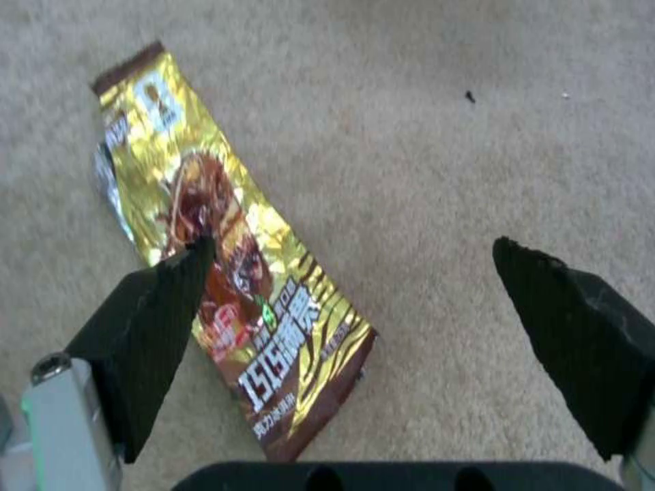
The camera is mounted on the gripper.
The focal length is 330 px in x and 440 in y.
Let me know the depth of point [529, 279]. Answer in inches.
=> The depth is 4 inches.
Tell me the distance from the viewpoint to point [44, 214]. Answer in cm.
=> It's about 18 centimetres away.
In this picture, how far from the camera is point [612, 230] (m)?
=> I'd estimate 0.29 metres.
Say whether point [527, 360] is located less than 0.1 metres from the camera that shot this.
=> no
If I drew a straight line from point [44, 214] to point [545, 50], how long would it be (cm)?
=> About 47 centimetres, straight-line.
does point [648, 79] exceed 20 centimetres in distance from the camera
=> yes
